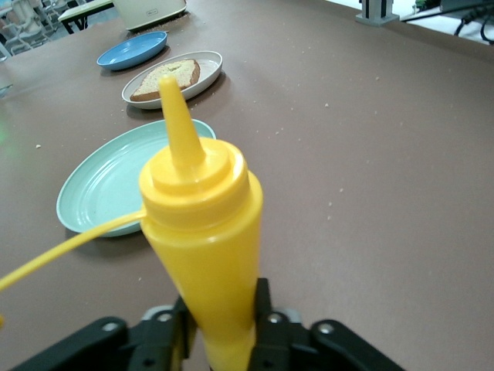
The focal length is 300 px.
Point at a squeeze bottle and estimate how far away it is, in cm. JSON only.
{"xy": [201, 193], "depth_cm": 7.8}
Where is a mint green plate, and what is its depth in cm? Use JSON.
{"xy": [100, 192], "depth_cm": 37.1}
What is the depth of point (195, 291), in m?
0.10
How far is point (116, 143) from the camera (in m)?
0.42
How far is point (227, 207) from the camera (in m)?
0.08
